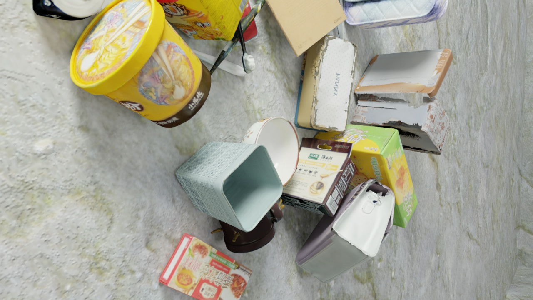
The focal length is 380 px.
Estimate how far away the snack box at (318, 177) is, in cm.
68.2
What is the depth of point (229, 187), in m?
0.49
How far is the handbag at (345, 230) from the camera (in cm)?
70.6
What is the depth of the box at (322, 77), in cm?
70.6
